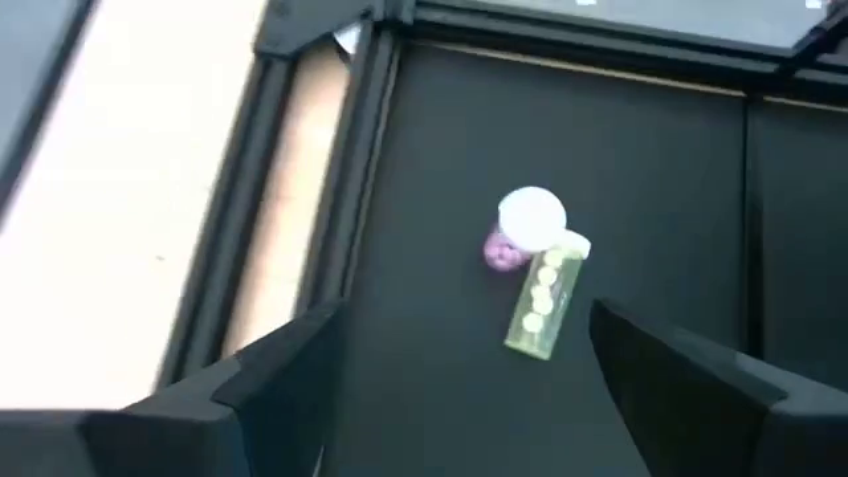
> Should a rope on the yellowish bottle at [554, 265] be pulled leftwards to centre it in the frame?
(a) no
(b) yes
b
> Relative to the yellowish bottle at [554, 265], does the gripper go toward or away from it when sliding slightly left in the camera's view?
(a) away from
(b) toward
a
